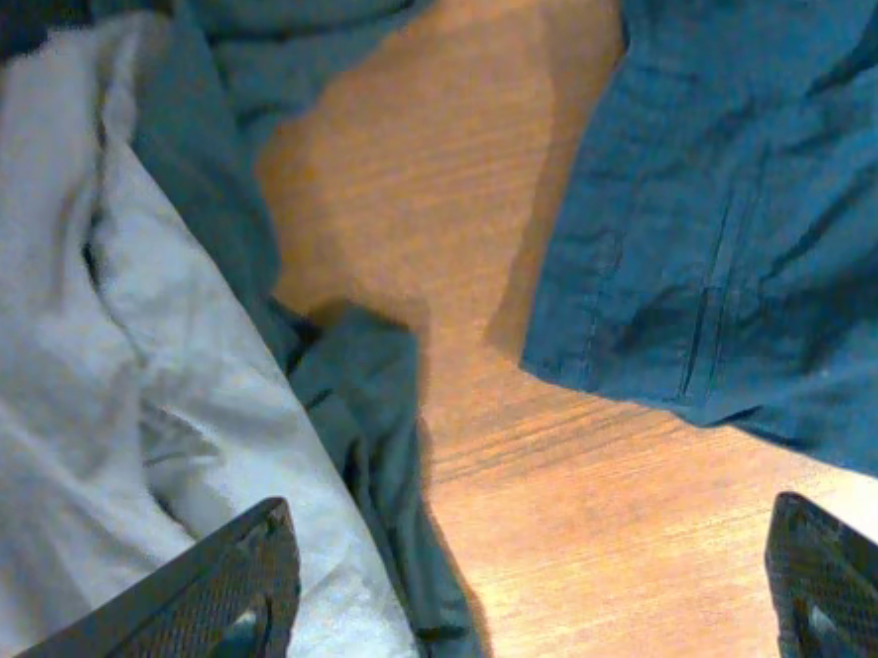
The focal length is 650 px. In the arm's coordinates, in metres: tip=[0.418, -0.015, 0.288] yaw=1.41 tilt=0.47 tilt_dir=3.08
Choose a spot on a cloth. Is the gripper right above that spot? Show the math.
Cloth: at (106, 429)
Where the gripper would land: (559, 368)
Offset right in the image ≈ -0.216 m
Offset up in the image ≈ -0.027 m
Image right, in the arm's axes = (cos(yaw), sin(yaw)) = (cos(1.41), sin(1.41)) = (0.160, 0.987)
Image up, in the arm's axes = (-sin(yaw), cos(yaw)) = (-0.987, 0.160)
Move = offset right · image right + offset up · image up = -0.216 · (0.160, 0.987) + (-0.027) · (-0.987, 0.160) = (-0.008, -0.218) m
New position = tip + move = (0.418, -0.015) + (-0.008, -0.218) = (0.410, -0.233) m
Distance to move = √((-0.008)² + (-0.218)²) = 0.218 m
Lined up (within 0.02 m)? 0.218 ≥ 0.02, so no
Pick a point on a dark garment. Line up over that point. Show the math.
Dark garment: at (859, 262)
Where the gripper would land: (559, 368)
Offset right in the image ≈ 0.175 m
Offset up in the image ≈ 0.065 m
Image right, in the arm's axes = (cos(yaw), sin(yaw)) = (cos(1.41), sin(1.41)) = (0.160, 0.987)
Image up, in the arm's axes = (-sin(yaw), cos(yaw)) = (-0.987, 0.160)
Move = offset right · image right + offset up · image up = 0.175 · (0.160, 0.987) + 0.065 · (-0.987, 0.160) = (-0.036, 0.183) m
New position = tip + move = (0.418, -0.015) + (-0.036, 0.183) = (0.382, 0.168) m
Distance to move = √((-0.036)² + 0.183²) = 0.187 m
Lined up to begin with (within 0.02 m)? 0.187 ≥ 0.02, so no
